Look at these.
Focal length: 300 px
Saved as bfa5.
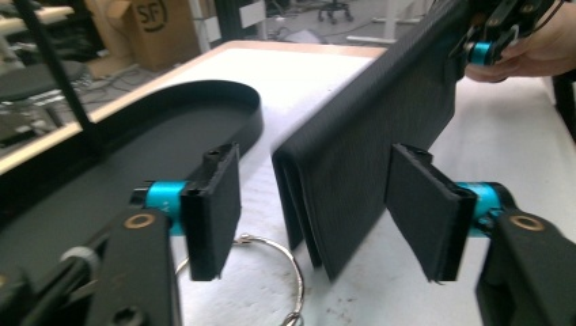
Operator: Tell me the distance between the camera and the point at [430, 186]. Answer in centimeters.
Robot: 8.0 cm
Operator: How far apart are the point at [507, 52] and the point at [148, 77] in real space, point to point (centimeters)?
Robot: 248.3 cm
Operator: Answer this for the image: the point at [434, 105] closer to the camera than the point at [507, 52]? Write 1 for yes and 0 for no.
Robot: 1
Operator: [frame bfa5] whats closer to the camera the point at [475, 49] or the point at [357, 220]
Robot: the point at [357, 220]
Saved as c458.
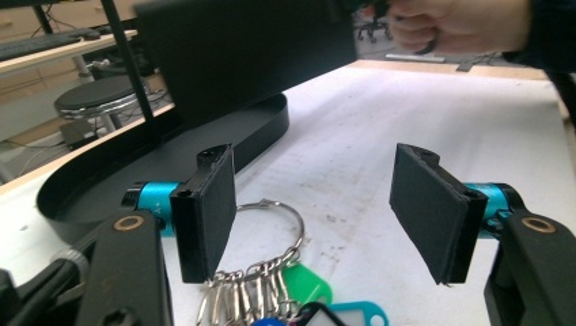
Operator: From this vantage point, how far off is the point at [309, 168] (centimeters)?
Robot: 30.2 cm
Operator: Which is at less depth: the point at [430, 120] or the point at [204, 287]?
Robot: the point at [204, 287]
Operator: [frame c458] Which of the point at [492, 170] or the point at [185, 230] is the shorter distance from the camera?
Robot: the point at [185, 230]
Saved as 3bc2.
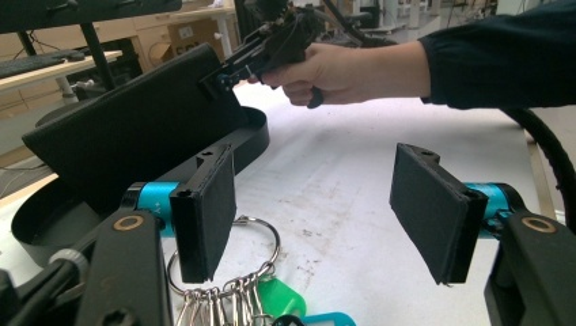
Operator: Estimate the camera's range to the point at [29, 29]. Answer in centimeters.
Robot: 25.4 cm
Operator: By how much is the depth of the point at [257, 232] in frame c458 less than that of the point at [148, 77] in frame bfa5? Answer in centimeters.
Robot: 206.1 cm
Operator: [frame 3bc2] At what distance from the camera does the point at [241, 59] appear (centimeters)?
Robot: 30.3 cm
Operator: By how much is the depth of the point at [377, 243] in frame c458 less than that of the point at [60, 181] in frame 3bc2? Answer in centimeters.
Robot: 10.4 cm
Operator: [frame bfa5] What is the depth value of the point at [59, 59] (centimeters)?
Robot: 24.9 cm
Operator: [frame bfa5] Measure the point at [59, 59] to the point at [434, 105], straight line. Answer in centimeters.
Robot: 30.5 cm
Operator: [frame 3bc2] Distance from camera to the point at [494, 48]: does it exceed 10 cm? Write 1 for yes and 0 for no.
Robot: 1
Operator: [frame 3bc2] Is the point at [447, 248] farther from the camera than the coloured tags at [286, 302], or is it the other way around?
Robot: the coloured tags at [286, 302]
